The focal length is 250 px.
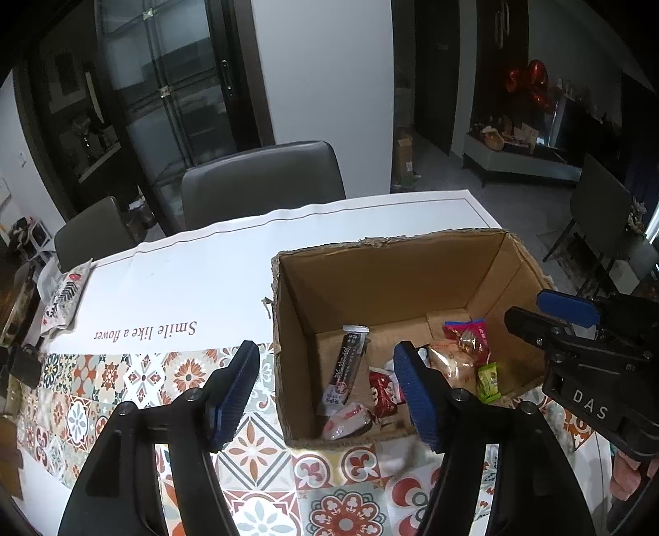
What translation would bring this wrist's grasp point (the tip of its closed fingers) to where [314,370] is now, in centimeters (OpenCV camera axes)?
(-1.4, 6.9, 14.7)

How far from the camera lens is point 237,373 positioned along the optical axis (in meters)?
0.09

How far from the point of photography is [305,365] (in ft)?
0.83

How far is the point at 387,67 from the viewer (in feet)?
2.70

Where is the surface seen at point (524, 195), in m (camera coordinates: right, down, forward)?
(1.853, -0.791, 1.738)

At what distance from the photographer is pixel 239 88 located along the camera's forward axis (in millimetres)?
876

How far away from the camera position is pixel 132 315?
364 millimetres

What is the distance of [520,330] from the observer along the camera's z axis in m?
0.12

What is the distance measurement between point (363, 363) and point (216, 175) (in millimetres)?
483

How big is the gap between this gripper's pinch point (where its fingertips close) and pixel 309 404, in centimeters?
12.1

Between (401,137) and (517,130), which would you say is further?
(517,130)

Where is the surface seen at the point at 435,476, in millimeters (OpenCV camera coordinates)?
(118, 210, 192)

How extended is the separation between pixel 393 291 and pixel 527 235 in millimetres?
1846

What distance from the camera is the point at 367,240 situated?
20.2cm

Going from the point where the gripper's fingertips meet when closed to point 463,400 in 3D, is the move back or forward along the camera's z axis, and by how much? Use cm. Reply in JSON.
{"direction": "back", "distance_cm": 6.0}

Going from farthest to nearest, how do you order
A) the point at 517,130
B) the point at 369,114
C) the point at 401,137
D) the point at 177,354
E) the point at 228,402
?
the point at 517,130
the point at 401,137
the point at 369,114
the point at 177,354
the point at 228,402

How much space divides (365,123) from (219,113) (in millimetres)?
725

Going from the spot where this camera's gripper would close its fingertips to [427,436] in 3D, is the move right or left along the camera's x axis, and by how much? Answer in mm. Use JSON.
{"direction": "right", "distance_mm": 34}

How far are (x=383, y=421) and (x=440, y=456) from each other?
0.08 meters

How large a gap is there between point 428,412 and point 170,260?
1.696ft

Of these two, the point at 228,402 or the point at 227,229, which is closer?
the point at 228,402

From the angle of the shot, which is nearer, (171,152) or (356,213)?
(356,213)

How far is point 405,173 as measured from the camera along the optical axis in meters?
1.31

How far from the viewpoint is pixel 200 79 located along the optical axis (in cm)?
80.0

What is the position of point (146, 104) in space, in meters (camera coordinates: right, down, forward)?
(-0.908, -0.888, 0.795)

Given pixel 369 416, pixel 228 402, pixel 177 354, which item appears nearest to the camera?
pixel 228 402

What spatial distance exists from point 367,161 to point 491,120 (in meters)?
1.58
